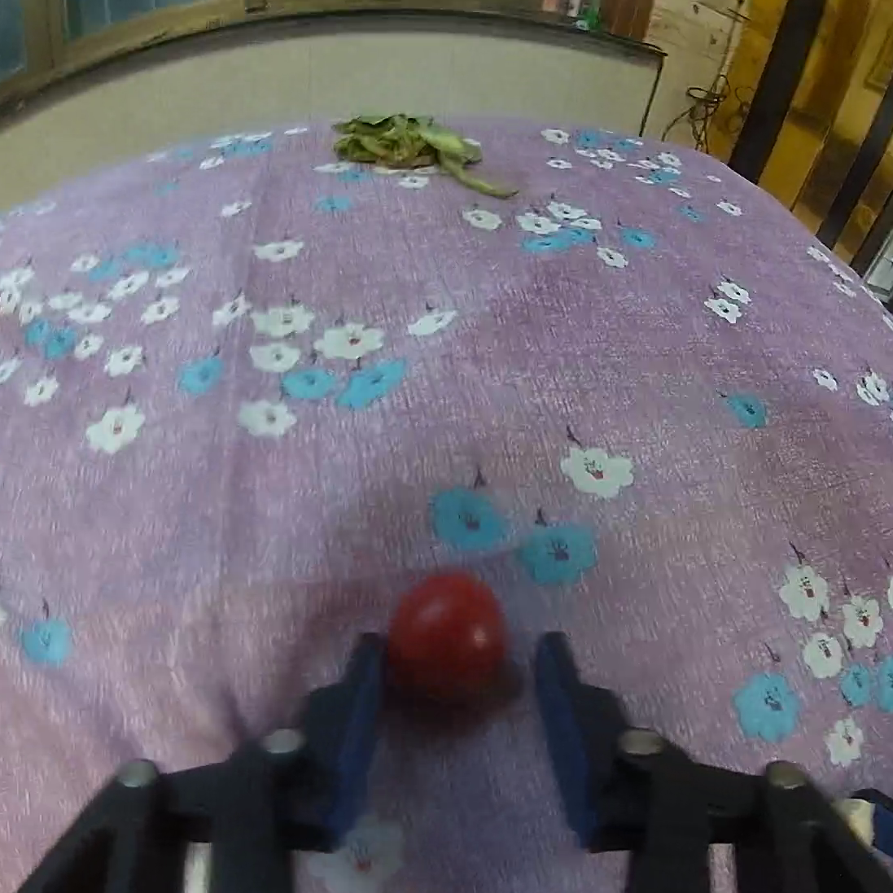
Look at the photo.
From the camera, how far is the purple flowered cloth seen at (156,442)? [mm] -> ~156 mm.
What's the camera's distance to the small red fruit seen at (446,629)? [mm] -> ~109 mm.
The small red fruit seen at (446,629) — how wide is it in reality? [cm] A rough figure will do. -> ~3 cm.
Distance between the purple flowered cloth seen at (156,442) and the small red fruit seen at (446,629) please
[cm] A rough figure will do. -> ~13 cm.
